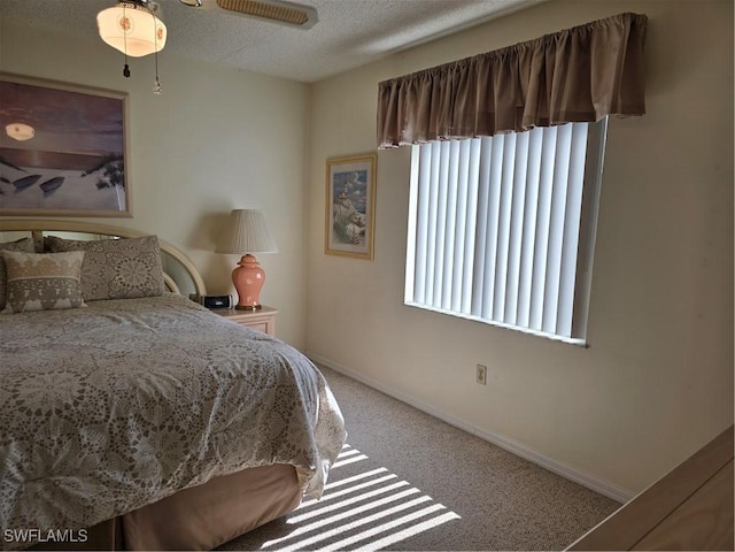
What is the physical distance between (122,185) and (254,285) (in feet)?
3.71

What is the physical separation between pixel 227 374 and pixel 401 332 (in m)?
1.81

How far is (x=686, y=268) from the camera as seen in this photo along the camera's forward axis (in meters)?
1.98

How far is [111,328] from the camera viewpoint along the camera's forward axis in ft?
6.94

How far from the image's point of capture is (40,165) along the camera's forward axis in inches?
118

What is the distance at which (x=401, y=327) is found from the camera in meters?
3.36

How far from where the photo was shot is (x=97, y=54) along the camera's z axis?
313cm

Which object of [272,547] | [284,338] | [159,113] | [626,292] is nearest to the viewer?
[272,547]

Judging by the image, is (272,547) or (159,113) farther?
(159,113)

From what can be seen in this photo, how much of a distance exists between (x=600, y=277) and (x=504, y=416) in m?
0.97

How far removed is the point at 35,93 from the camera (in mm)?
2943

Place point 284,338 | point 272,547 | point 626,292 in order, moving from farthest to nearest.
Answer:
point 284,338, point 626,292, point 272,547

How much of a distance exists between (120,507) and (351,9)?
2.51 m

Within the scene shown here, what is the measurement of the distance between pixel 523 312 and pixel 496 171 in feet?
2.66

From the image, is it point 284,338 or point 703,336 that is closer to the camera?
point 703,336

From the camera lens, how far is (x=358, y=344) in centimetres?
374

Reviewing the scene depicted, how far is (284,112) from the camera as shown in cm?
397

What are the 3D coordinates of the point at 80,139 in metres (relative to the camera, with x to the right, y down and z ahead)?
(-1.88, -0.89, 3.11)

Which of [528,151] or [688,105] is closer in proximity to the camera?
[688,105]

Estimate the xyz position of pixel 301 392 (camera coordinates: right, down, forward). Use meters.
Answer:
(-0.26, 0.45, 1.85)

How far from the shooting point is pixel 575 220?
2.36 m

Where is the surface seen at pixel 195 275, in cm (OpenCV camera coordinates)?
(-126, 0, 348)

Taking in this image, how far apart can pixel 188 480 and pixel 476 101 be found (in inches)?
89.4
